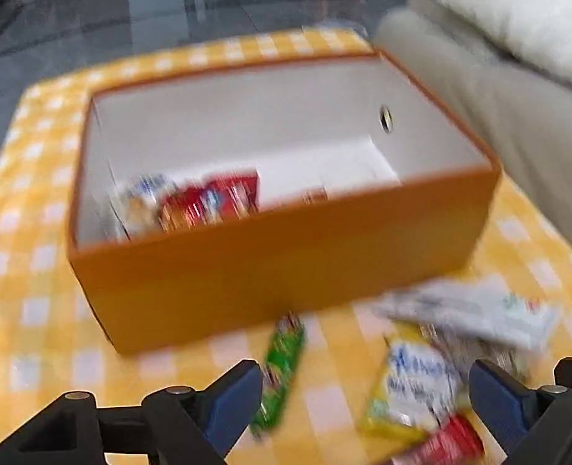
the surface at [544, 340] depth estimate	26.7 cm.
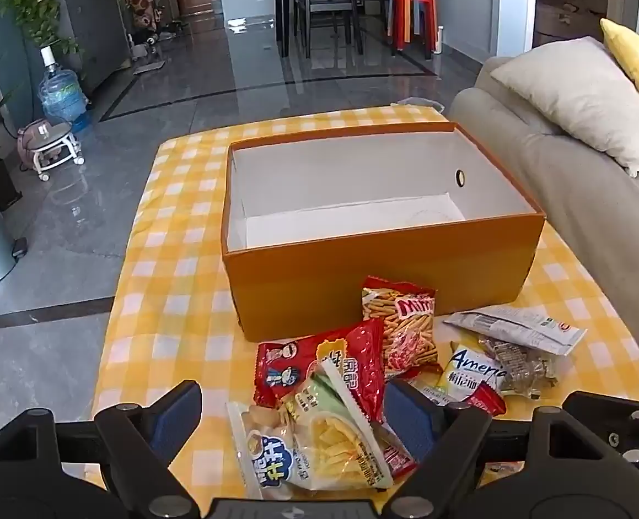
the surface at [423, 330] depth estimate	33.2 cm.
